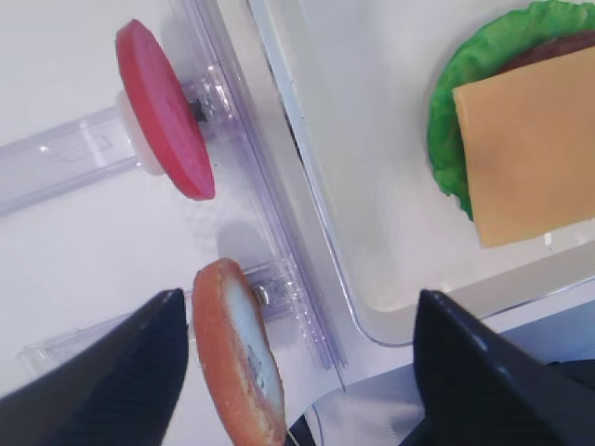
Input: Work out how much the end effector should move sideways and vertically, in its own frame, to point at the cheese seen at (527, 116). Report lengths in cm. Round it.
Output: Right by 11 cm, up by 3 cm
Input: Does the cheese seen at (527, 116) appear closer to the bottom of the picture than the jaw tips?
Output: No
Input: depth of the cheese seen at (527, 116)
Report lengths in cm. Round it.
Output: 21 cm
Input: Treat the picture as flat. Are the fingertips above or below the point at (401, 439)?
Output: Above
